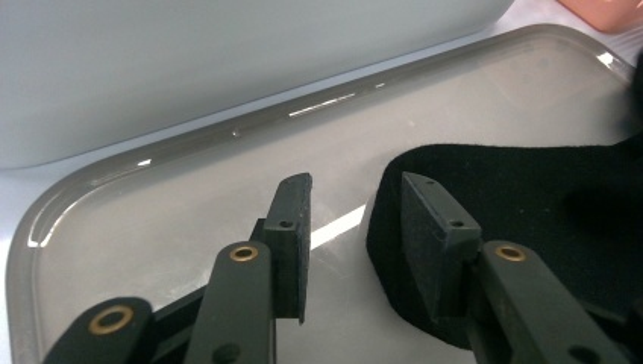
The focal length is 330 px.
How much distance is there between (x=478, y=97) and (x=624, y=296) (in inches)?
4.20

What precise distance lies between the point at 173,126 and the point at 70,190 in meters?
0.045

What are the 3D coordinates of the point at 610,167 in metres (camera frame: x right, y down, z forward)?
(0.135, -0.007, 0.153)

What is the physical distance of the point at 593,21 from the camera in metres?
0.220

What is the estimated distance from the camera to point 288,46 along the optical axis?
0.133m

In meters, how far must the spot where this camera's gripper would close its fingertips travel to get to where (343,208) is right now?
0.021

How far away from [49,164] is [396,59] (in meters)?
0.169

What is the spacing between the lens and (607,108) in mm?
181

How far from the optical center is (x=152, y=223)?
123 millimetres

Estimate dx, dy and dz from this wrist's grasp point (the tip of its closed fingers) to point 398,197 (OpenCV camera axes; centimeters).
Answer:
(1.9, -0.2, 0.9)

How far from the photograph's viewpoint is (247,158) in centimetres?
14.1

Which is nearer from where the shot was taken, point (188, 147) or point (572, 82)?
point (188, 147)

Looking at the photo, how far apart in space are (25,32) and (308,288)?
0.362 feet

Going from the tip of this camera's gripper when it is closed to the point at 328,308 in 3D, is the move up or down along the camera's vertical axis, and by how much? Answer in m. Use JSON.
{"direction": "down", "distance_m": 0.037}

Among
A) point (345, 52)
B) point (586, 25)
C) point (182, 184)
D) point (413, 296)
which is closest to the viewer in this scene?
point (413, 296)

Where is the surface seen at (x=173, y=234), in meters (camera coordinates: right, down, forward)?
(-0.055, 0.019, 0.122)

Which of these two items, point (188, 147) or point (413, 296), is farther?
point (188, 147)

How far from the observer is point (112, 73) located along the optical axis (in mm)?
106

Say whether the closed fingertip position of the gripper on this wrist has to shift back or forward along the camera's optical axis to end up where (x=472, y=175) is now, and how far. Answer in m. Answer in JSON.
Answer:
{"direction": "forward", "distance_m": 0.025}

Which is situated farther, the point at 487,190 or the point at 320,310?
the point at 487,190

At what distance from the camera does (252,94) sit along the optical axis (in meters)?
0.149

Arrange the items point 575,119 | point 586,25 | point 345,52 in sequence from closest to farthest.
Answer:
point 345,52 < point 575,119 < point 586,25

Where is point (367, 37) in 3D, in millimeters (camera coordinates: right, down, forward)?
(21, -68, 153)

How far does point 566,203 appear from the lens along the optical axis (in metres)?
0.132

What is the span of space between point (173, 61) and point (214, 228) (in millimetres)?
61

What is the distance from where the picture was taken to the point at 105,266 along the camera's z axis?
11.4cm

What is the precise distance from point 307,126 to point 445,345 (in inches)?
4.05
